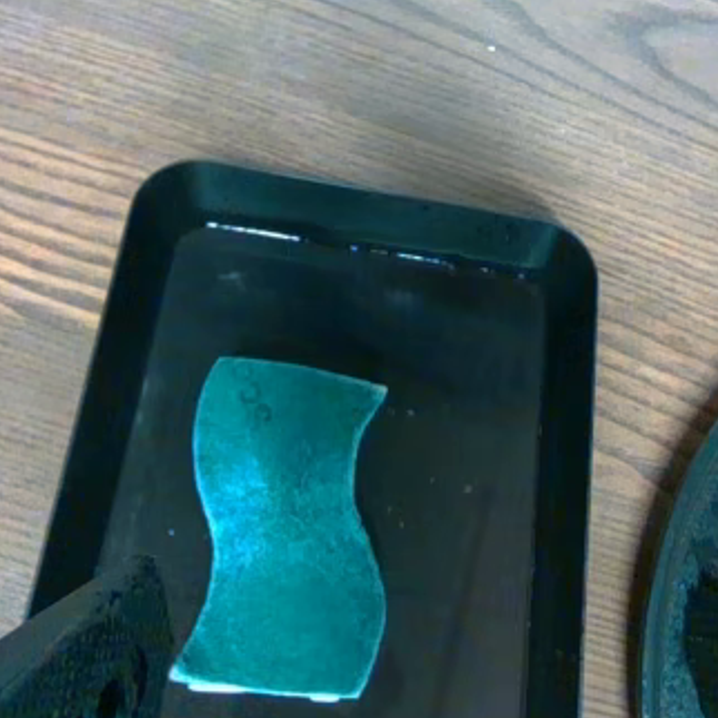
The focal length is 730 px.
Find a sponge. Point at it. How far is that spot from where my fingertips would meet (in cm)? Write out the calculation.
Where the fingertips would meet: at (422, 598), depth: about 9.5 cm
Sponge: at (286, 632), depth: about 24.9 cm
Ahead = object depth - fingertip depth = 24.9 - 9.5 = 15.4 cm
Right of the fingertips: about -4.8 cm
Down from the fingertips: about 6.6 cm
Straight-line distance = sqrt(ahead^2 + right^2 + down^2) = sqrt(15.4^2 + (-4.8)^2 + 6.6^2) = 17.4 cm
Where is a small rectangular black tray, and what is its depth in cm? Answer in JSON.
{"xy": [427, 297], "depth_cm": 32.6}
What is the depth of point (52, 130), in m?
0.323
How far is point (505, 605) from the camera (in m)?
0.290
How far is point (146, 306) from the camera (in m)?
0.299
